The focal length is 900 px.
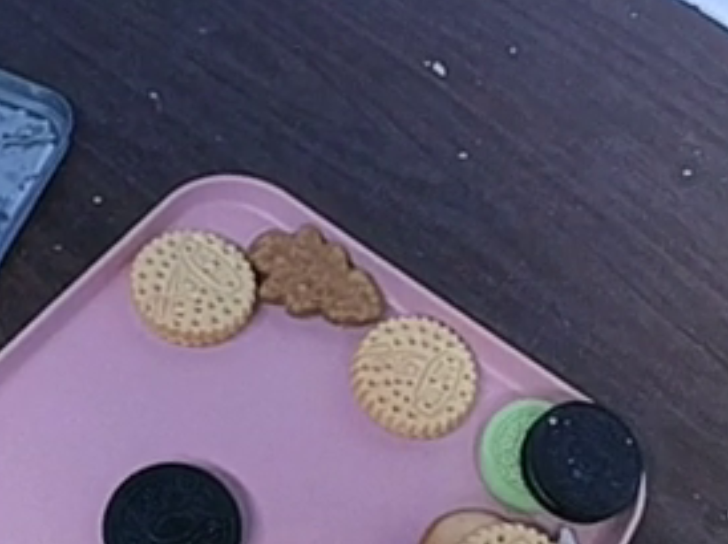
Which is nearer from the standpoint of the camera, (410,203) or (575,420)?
(575,420)

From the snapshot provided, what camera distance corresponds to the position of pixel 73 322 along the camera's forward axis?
0.323 metres

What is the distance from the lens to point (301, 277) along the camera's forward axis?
0.344 metres

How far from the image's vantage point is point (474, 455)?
1.088 ft

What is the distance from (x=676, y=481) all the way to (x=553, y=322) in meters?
0.085

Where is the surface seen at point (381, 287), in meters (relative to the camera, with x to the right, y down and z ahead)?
(0.007, 0.006, 0.359)

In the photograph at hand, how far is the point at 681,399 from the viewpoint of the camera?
0.368m

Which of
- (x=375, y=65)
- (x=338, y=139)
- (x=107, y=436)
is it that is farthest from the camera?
(x=375, y=65)

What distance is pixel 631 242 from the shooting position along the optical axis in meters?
0.408

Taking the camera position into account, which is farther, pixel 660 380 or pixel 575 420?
pixel 660 380

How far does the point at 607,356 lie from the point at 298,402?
134 millimetres

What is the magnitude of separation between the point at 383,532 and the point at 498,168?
18.2 centimetres

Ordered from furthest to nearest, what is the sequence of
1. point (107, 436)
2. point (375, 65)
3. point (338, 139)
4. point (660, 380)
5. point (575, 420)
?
1. point (375, 65)
2. point (338, 139)
3. point (660, 380)
4. point (575, 420)
5. point (107, 436)

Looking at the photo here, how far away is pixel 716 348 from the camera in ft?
1.264

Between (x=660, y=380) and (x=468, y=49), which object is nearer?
(x=660, y=380)

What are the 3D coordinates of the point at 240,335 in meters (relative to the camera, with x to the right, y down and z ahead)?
(-0.046, 0.024, 0.337)

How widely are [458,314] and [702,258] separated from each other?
14.3 centimetres

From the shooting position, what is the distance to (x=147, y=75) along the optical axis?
1.310ft

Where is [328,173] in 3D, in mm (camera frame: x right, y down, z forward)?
(-16, -43, 391)

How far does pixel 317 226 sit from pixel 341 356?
0.055 m

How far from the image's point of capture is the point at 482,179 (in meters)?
0.408

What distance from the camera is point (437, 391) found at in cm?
33.1

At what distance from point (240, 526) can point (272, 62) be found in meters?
0.226
